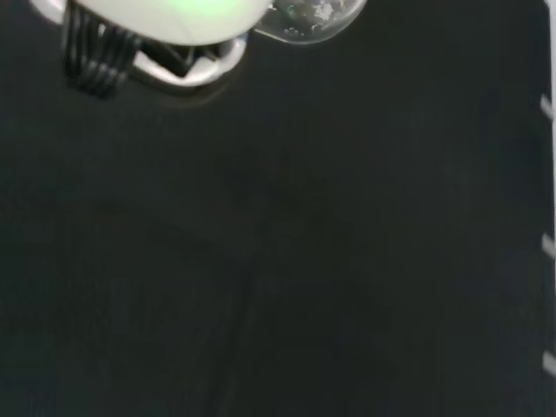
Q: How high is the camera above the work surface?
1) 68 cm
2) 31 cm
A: 2
